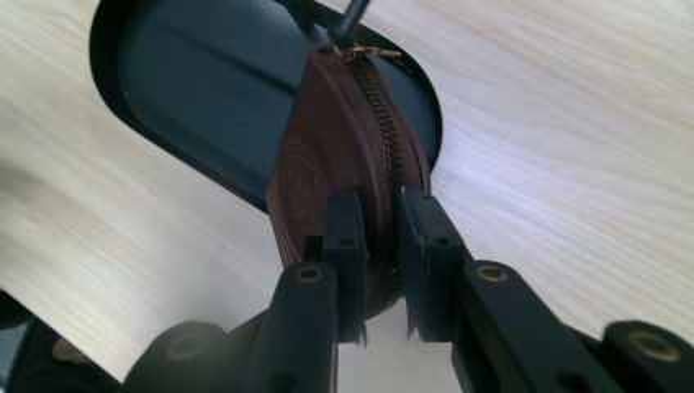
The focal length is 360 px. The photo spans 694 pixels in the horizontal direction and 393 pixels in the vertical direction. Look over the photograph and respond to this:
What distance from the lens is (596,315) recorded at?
10.09 inches

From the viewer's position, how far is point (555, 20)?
10.40 inches

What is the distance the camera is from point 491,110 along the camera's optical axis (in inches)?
10.60

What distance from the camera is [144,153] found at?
0.306 m

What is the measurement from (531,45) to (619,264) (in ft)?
0.571

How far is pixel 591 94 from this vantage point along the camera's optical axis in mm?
260

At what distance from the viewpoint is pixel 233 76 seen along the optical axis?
296mm

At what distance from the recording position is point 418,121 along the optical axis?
274 mm

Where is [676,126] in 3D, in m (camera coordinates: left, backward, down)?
(-0.236, -0.252, -0.050)

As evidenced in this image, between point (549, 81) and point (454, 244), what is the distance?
0.811 ft

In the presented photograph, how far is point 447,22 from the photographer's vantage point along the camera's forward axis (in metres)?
0.274

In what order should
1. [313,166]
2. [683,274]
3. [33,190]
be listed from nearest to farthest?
[313,166], [683,274], [33,190]

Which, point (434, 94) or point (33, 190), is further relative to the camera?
point (33, 190)

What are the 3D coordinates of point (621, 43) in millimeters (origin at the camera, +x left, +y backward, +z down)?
(-202, -258, -113)

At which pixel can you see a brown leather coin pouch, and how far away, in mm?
(344, 164), 122 mm

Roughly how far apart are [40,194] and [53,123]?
0.065 m

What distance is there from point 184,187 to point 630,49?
361 mm

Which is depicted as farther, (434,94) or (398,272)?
(434,94)
